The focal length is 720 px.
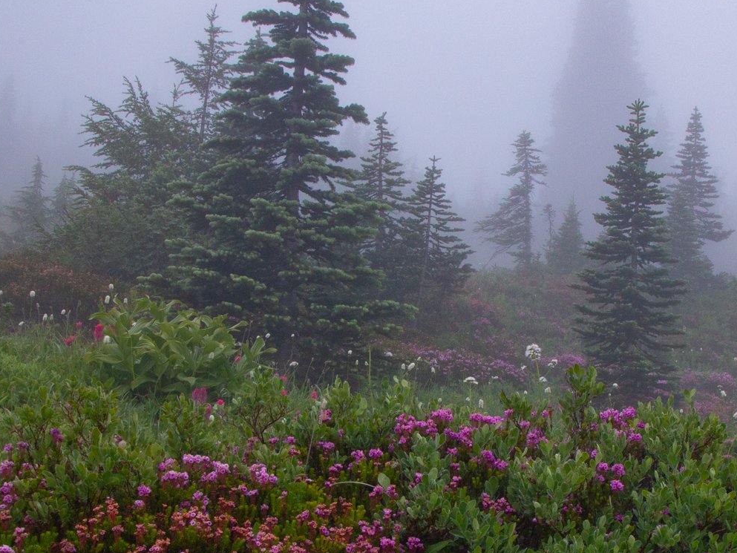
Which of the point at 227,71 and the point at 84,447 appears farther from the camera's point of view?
the point at 227,71

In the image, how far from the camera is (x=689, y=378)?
20.3 meters

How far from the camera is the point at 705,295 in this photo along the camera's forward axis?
33135mm

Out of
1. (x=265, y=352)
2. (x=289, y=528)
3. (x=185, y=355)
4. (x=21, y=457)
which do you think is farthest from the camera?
(x=265, y=352)

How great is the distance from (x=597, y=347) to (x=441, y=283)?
7.38m

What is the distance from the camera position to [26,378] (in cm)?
743

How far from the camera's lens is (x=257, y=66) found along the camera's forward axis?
1741 centimetres

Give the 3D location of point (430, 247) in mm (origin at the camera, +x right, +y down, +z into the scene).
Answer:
(2298, -891, 25266)

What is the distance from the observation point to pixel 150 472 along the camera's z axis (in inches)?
139

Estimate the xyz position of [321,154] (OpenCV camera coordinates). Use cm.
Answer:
(-80, -241, 1599)

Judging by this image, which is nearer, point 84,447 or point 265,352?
point 84,447

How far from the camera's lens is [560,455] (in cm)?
346

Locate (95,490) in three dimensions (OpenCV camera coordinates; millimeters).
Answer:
(-1195, 982, 3426)

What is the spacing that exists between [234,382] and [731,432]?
969 cm

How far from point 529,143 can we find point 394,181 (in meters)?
23.0

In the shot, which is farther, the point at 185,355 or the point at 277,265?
the point at 277,265

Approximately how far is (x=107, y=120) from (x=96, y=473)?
76.3 ft

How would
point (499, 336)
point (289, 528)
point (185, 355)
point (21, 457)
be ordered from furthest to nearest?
1. point (499, 336)
2. point (185, 355)
3. point (21, 457)
4. point (289, 528)

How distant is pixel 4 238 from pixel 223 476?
43.6 m

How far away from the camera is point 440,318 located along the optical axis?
2418 cm

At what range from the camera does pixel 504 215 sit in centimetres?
4849

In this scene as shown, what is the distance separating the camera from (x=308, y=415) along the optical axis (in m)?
4.55

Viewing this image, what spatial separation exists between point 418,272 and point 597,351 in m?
7.87
